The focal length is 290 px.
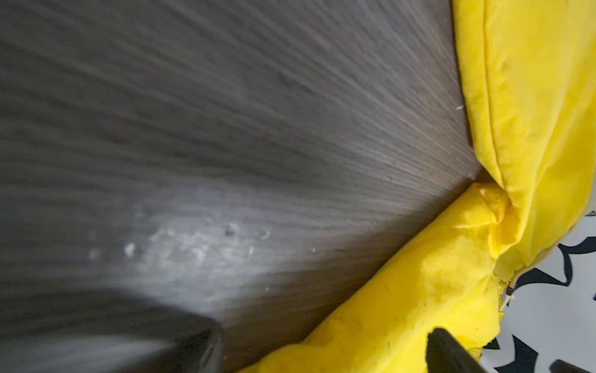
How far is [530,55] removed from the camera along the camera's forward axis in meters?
0.129

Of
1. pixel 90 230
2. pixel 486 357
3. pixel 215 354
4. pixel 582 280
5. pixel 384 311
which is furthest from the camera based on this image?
pixel 486 357

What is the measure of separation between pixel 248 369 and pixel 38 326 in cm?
7.2

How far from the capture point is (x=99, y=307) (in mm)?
72

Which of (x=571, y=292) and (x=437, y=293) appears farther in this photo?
(x=571, y=292)

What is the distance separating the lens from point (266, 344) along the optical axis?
0.119 m

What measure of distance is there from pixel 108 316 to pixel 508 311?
89.1 cm

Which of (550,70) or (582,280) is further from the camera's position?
(582,280)

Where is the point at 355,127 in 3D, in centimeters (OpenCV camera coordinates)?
(2.1, -2.0, 10.1)

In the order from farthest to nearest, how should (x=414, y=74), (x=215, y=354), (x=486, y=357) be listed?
(x=486, y=357) > (x=414, y=74) > (x=215, y=354)

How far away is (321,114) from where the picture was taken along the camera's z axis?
0.089 m

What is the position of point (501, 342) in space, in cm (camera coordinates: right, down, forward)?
(52.6, 37.7, 70.2)

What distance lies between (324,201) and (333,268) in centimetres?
3.7

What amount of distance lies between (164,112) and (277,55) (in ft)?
0.099

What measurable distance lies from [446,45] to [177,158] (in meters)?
0.113

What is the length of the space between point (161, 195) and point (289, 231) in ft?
0.146

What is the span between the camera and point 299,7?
7.2cm

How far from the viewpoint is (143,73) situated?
0.192ft

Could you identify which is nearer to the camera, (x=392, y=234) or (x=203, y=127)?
(x=203, y=127)

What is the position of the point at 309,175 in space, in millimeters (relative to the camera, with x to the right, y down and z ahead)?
(4, -3, 97)

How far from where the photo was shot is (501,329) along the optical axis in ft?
2.288

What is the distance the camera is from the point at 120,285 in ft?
0.238

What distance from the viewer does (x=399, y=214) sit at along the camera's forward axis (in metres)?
0.147
